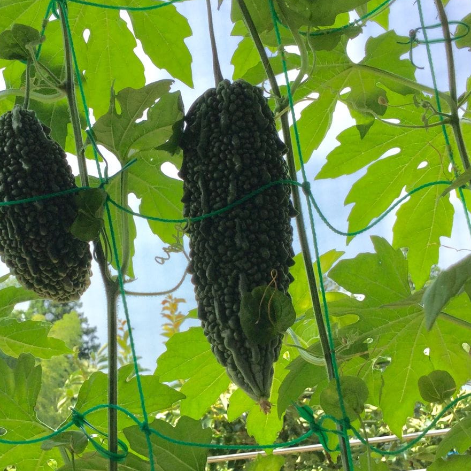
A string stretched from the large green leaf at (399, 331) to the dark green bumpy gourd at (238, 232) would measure 7 inches.
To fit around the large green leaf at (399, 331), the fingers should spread 5 inches.
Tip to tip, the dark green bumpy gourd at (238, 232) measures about 8 inches.
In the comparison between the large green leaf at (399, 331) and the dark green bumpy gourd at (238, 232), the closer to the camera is the dark green bumpy gourd.
